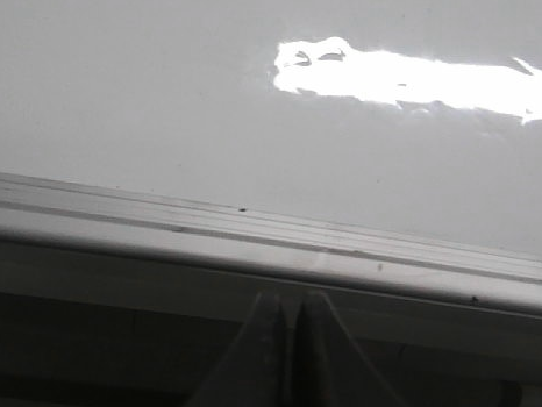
1. The spot at (382, 272) is how far from the camera, in meters?
approximately 0.19 m
2. Estimate how far from the lens the spot at (493, 129) is. [meters]
approximately 0.21 m
3. Camera-wise, the spot at (237, 79) or the spot at (194, 406), which is closer?
the spot at (194, 406)
4. From this vantage point, how far off is the spot at (43, 206), in meters?
approximately 0.18 m
5. I want to know how far the spot at (86, 86) is from the camera. [meters]
approximately 0.19 m
6. how far between the spot at (382, 272) and the spot at (404, 141)
[meters]
approximately 0.05 m
7. Estimate the camera's range to the spot at (404, 141). [meters]
approximately 0.21 m
8. What distance separates the spot at (493, 129) from the spot at (86, 86), in meters?
approximately 0.15 m
